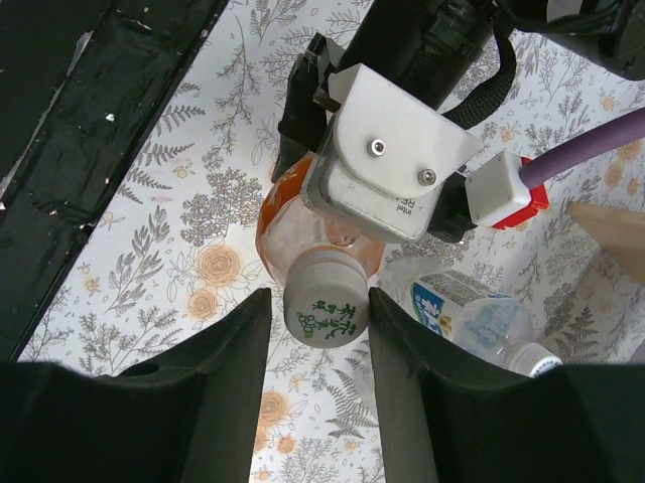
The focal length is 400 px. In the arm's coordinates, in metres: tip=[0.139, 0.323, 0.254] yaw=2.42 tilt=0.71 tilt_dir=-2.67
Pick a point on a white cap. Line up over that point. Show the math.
White cap: at (326, 287)
Going straight down, the gripper lands at: (319, 296)
Offset right in the image ≈ -0.003 m
Offset up in the image ≈ 0.009 m
Image right, in the arm's axes = (cos(yaw), sin(yaw)) = (cos(2.42), sin(2.42)) = (-0.751, 0.661)
Image up, in the arm's axes = (-sin(yaw), cos(yaw)) = (-0.661, -0.751)
Move = offset right × image right + offset up × image up = -0.003 × (-0.751, 0.661) + 0.009 × (-0.661, -0.751) = (-0.004, -0.009) m
Goal = tip + move = (0.139, 0.323) + (-0.004, -0.009) = (0.135, 0.314) m
Length of the move = √((-0.004)² + (-0.009)²) = 0.010 m
Lined up before moving (within 0.02 m)? 0.010 < 0.02, so yes
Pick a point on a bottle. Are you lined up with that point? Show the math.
Bottle: at (318, 257)
Going straight down, the gripper lands at: (319, 296)
Offset right in the image ≈ -0.001 m
Offset up in the image ≈ 0.016 m
Image right, in the arm's axes = (cos(yaw), sin(yaw)) = (cos(2.42), sin(2.42)) = (-0.751, 0.661)
Image up, in the arm's axes = (-sin(yaw), cos(yaw)) = (-0.661, -0.751)
Move = offset right × image right + offset up × image up = -0.001 × (-0.751, 0.661) + 0.016 × (-0.661, -0.751) = (-0.010, -0.013) m
Goal = tip + move = (0.139, 0.323) + (-0.010, -0.013) = (0.129, 0.310) m
Length of the move = √((-0.010)² + (-0.013)²) = 0.016 m
Lined up (within 0.02 m)? 0.016 < 0.02, so yes
